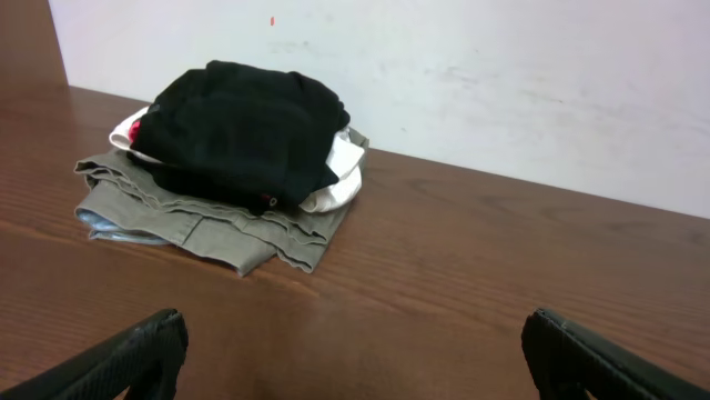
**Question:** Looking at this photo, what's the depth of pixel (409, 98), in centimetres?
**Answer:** 56.2 centimetres

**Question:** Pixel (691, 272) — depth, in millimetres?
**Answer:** 461 millimetres

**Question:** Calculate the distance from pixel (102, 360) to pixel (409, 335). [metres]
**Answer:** 0.265 metres

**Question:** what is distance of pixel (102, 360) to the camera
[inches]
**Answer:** 2.6 inches

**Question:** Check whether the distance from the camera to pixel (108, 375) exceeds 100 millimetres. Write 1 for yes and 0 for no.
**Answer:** 0

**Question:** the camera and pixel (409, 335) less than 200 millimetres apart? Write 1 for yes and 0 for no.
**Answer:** 0

